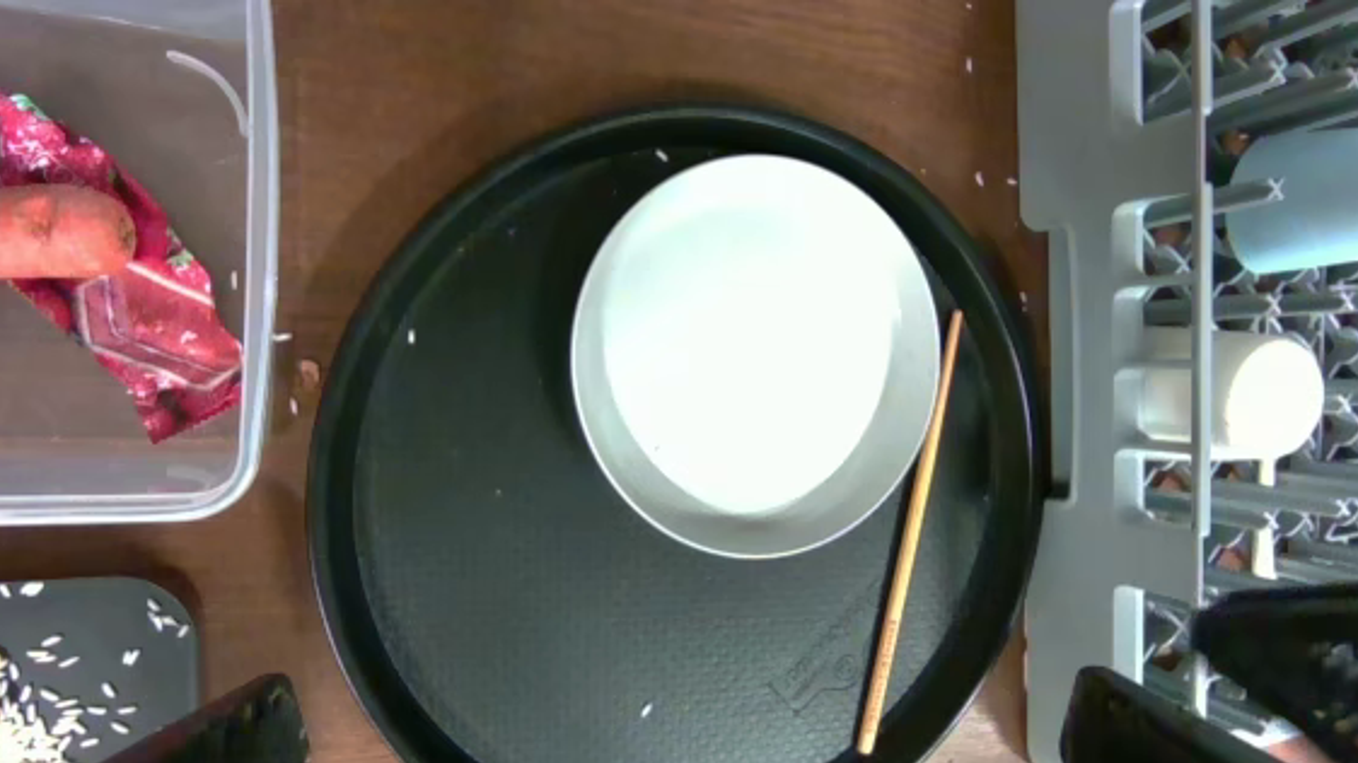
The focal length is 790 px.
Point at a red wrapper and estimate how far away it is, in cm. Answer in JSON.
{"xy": [138, 315], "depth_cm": 29.2}
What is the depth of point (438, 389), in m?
0.337
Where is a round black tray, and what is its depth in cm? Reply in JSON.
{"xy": [605, 677], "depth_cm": 37.0}
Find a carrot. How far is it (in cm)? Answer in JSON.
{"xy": [42, 230], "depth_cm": 26.4}
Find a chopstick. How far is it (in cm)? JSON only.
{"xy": [955, 329], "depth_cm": 41.4}
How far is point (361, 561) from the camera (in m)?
0.331
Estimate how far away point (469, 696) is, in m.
0.350
